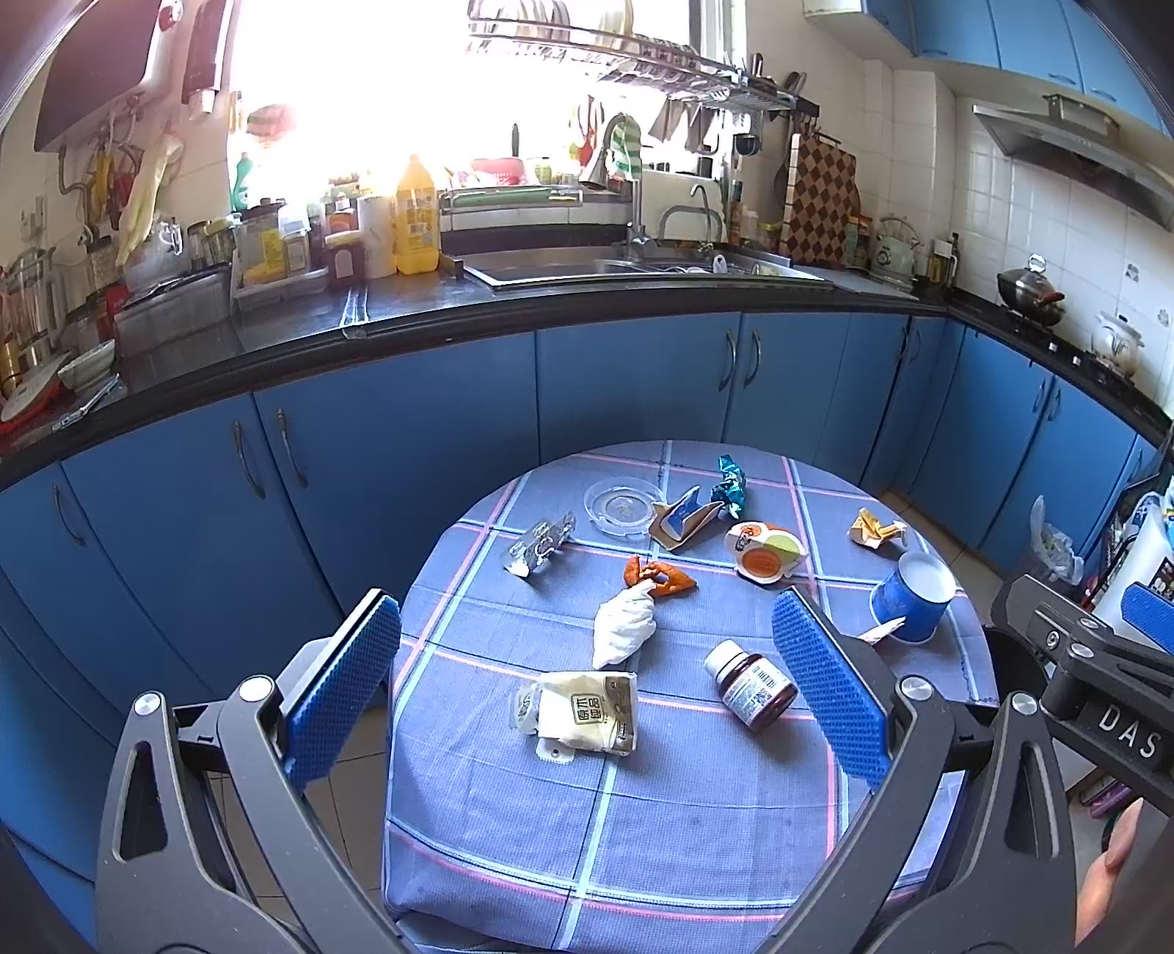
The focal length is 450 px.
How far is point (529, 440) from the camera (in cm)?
65.3
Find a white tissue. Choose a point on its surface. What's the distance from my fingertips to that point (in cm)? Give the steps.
Where the fingertips would meet: at (584, 590), depth ≈ 13.1 cm
White tissue: at (625, 621), depth ≈ 33.5 cm
Forward = object depth − fingertip depth = 33.5 − 13.1 = 20.4 cm
Right of the fingertips ≈ 3.1 cm
Down from the fingertips ≈ 7.9 cm
Distance = √(forward² + right² + down²) = √(20.4² + 3.1² + 7.9²) = 22.1 cm
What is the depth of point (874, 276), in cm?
136.5
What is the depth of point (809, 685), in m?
0.09
